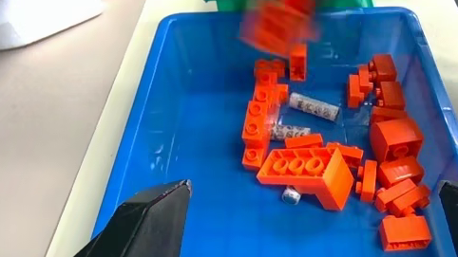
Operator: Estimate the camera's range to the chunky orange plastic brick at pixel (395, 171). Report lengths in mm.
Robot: 268mm
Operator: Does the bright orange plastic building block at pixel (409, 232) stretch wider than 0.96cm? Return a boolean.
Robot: true
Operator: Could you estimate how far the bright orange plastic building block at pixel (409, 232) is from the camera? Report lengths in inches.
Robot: 9.7in
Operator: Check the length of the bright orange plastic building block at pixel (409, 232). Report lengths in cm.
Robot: 3.2cm
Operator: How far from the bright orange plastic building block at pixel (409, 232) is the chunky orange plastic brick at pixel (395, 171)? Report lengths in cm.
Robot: 4.6cm
